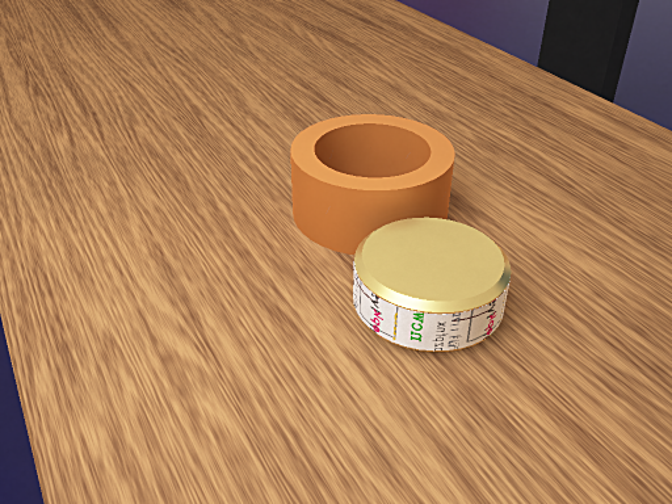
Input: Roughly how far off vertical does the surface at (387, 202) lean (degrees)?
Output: Approx. 0 degrees.
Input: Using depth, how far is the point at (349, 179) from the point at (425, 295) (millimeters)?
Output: Approx. 103 mm.
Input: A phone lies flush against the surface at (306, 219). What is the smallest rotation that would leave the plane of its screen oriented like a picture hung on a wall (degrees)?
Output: Approx. 0 degrees.
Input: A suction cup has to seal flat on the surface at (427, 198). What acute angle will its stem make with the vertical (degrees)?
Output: Approx. 90 degrees.
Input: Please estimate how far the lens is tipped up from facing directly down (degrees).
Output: Approx. 54 degrees.
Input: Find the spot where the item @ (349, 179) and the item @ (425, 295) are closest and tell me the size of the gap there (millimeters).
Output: Approx. 9 mm.
